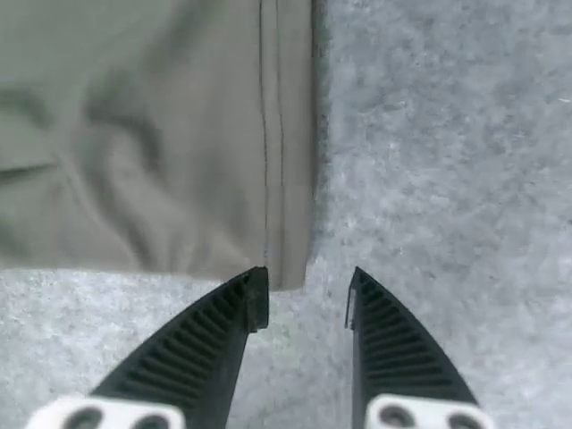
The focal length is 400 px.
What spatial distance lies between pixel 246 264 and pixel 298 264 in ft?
0.080

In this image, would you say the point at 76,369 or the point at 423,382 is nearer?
the point at 423,382

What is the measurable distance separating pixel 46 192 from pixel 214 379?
0.134 meters

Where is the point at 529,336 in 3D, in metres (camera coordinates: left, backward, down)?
(-0.116, -0.201, 0.060)

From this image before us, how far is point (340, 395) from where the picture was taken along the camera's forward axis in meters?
0.219

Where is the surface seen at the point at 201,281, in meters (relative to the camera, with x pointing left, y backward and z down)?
(0.044, -0.191, 0.031)

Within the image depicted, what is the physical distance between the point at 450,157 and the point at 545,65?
4.6 cm

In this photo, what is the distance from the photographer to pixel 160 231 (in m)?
0.182

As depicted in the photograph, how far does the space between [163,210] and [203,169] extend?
2.7cm

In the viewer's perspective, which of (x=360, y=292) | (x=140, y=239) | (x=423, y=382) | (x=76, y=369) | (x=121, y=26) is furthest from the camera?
(x=76, y=369)

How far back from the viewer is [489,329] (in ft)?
0.653

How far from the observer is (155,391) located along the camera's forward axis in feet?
0.266

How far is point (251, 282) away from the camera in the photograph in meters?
0.125

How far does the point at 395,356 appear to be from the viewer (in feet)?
0.301

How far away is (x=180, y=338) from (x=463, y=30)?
138 mm

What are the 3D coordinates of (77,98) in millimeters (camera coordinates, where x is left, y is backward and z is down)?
(85, -159, -46)

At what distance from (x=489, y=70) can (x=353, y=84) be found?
0.164 ft

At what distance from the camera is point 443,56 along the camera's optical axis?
14.8 centimetres

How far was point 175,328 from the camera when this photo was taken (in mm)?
99

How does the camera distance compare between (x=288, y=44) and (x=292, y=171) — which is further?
(x=292, y=171)

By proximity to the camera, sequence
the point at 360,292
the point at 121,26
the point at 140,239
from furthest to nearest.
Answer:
the point at 140,239
the point at 121,26
the point at 360,292

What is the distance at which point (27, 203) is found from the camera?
17.8 cm

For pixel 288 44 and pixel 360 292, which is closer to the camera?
pixel 360 292
